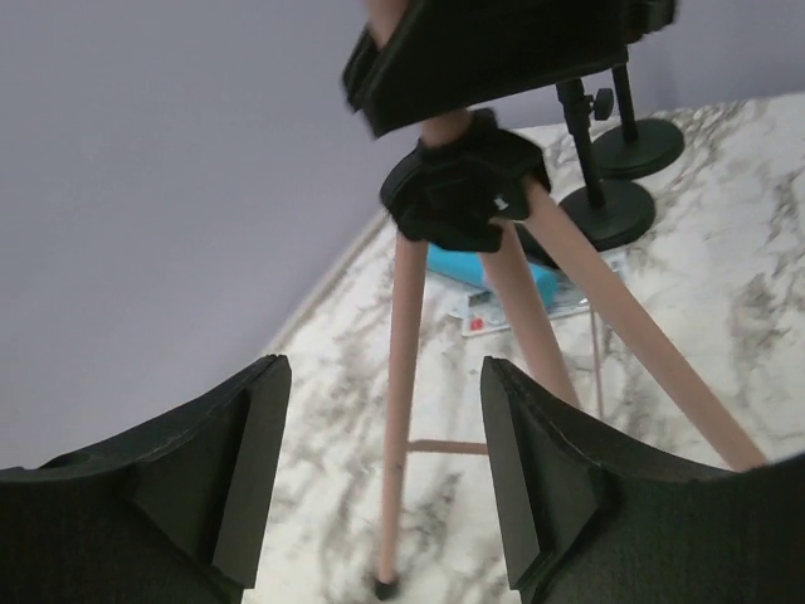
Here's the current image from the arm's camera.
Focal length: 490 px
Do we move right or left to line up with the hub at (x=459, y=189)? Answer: right
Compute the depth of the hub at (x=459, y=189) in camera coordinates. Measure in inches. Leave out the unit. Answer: 6.6
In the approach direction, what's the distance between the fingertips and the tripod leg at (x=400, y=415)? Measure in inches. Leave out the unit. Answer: 1.5
